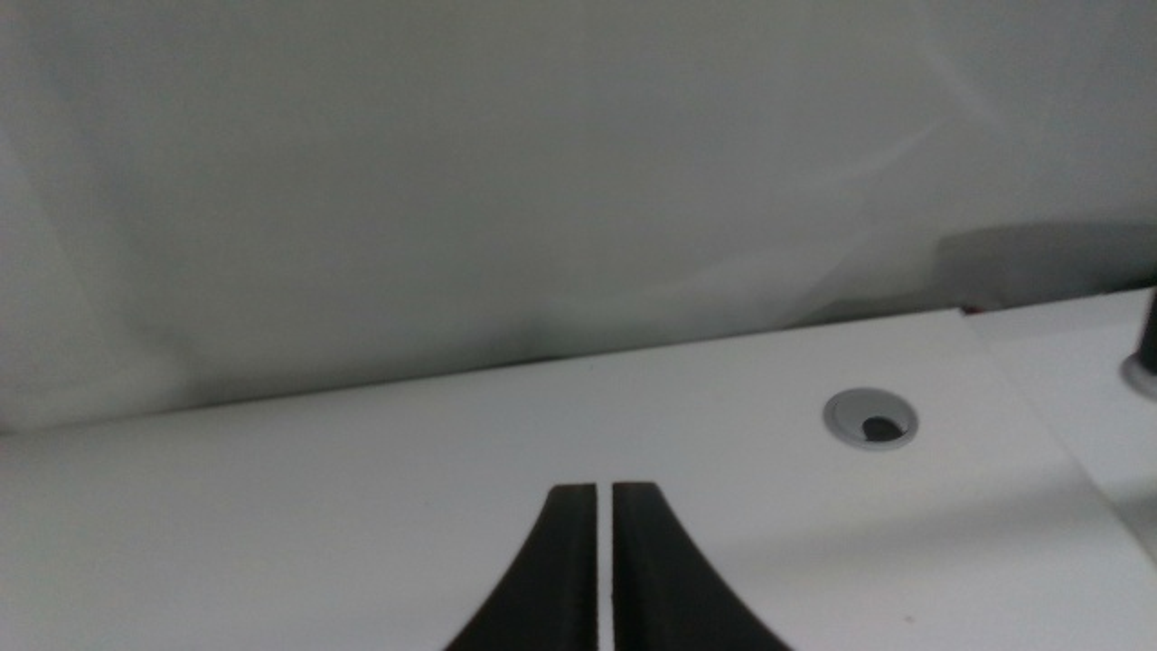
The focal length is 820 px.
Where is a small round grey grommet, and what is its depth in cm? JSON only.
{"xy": [870, 416], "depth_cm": 51.5}
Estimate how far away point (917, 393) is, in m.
0.530
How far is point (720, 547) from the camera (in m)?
0.446
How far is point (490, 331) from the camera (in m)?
0.602
